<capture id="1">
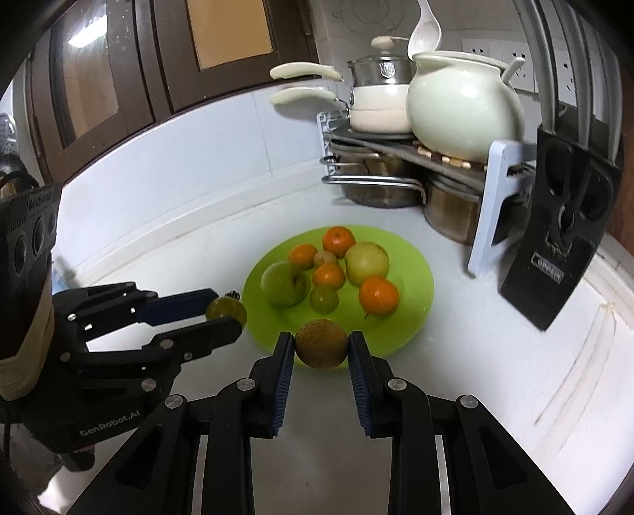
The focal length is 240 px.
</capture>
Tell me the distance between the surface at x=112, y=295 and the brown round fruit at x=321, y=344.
about 144 millimetres
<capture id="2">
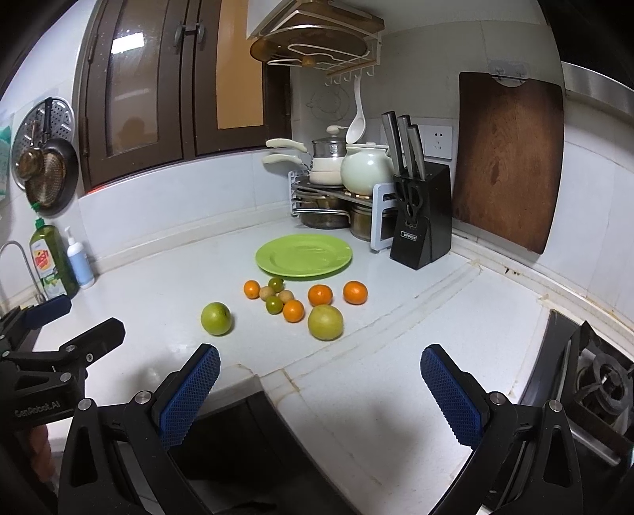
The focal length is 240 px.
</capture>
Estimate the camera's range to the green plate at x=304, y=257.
about 567 millimetres
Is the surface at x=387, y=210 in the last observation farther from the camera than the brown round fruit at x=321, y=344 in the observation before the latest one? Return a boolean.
true
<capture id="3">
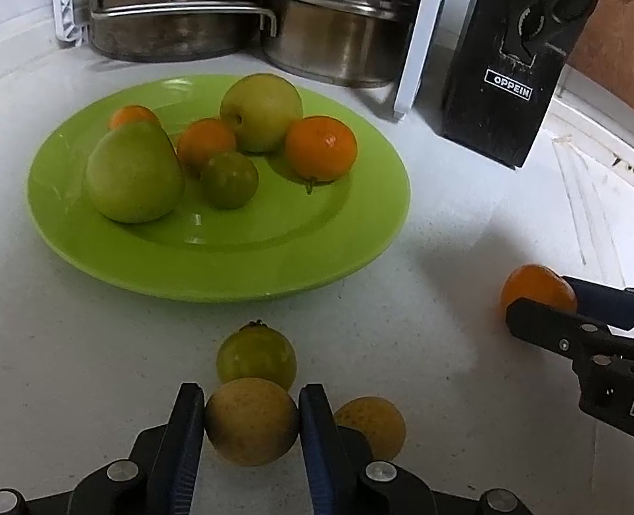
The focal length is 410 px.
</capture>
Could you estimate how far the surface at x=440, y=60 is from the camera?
about 463 millimetres
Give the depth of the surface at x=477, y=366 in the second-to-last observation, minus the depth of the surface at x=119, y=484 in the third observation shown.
211 millimetres
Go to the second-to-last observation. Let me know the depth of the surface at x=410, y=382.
about 269 millimetres
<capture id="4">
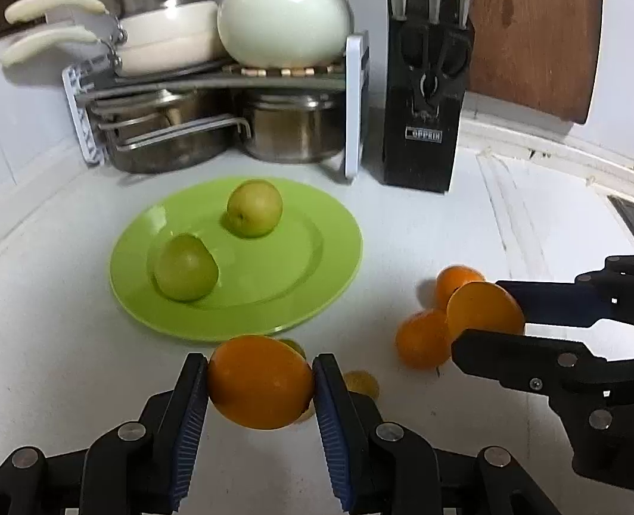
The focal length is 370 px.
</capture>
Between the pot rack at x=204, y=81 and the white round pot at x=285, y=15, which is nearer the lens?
the white round pot
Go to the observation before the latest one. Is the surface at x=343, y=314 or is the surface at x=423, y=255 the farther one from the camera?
the surface at x=423, y=255
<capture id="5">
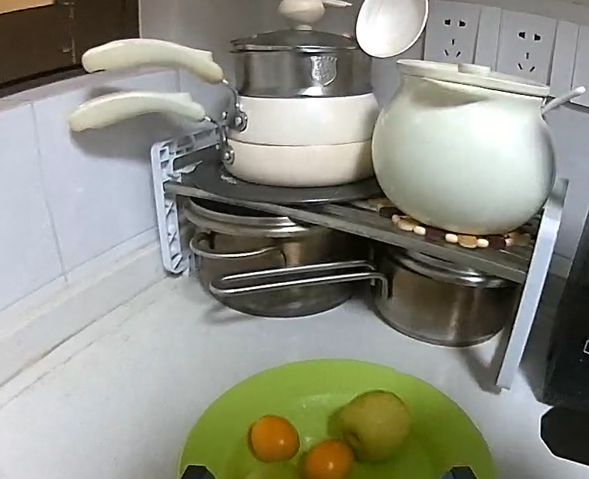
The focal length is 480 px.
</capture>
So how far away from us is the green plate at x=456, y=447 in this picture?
about 309 millimetres
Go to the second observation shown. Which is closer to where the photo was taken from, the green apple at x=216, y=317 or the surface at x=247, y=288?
the green apple at x=216, y=317
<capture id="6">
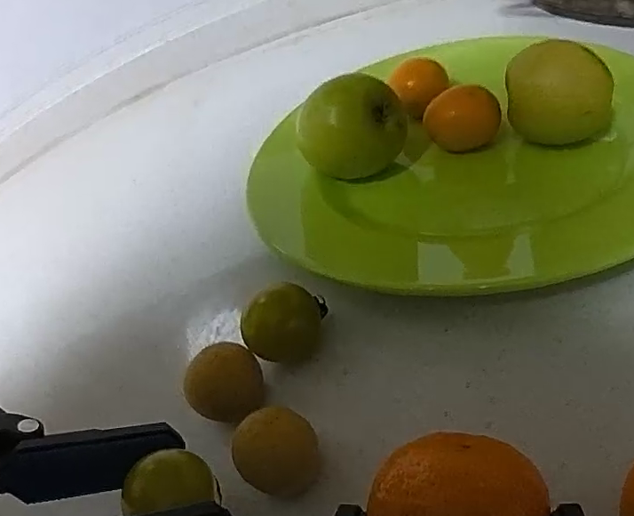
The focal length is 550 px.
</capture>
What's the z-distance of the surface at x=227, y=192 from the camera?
about 303 millimetres
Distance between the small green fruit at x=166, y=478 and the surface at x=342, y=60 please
about 352 millimetres
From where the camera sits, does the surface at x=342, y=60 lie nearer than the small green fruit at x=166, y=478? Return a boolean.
false
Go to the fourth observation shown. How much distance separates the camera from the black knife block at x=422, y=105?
about 365 millimetres
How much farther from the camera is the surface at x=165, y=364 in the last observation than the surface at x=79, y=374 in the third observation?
83 millimetres
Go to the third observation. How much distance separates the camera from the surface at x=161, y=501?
about 63 millimetres
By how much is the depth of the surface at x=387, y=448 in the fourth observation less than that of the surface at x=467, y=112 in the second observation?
331 millimetres
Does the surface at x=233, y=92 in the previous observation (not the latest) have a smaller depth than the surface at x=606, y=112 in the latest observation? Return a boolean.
false
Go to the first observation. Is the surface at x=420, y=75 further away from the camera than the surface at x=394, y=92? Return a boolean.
false
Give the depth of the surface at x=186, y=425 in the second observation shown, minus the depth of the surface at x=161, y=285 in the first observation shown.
-286 millimetres
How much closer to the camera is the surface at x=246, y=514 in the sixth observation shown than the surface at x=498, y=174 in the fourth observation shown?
320 millimetres
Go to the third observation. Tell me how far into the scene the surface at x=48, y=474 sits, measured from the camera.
about 105 millimetres
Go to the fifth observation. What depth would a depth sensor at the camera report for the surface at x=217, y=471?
about 295 millimetres
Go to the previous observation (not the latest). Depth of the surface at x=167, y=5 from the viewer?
about 505 millimetres
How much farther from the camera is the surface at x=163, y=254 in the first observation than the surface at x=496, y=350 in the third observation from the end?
318 millimetres
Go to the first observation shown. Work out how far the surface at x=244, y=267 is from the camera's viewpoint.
about 355 millimetres
